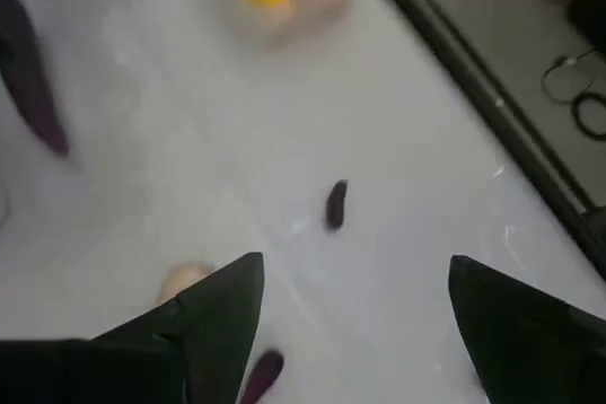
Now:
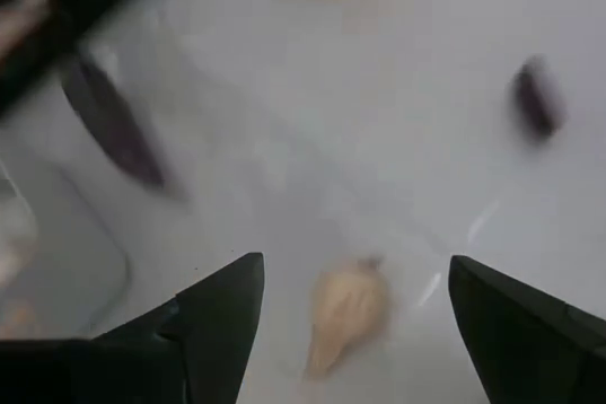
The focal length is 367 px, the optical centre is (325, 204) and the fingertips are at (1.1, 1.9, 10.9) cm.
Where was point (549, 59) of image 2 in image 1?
[352, 183]
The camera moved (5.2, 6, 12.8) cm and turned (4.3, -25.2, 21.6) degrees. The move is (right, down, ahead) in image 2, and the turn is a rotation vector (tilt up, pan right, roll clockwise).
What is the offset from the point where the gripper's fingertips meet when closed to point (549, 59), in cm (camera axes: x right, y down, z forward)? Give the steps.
In image 1: (352, 183)
Lens distortion: small
Without the rotation = (352, 183) rotated by (-4.3, 25.2, -21.6) degrees = (521, 166)
Parallax in y = 166 - 59 = 107 px
Pixels from centre = 166 - 204 = -38 px
Depth = (focal length · move down - pixels from centre · move ahead) / parallax = (367 · 6 - (-38) · 12.8) / 107 = (2202 - (-486.4)) / 107 = 2688.4 / 107 = 25.1 cm
Right of the camera ≈ 15.5 cm
Down from the camera ≈ -10.0 cm
Offset = (right, down, depth) - fingertips = (15.5, -10.0, 25.1) - (1.1, 1.9, 10.9) = (14.4, -11.9, 14.2) cm
Between the fingers? no
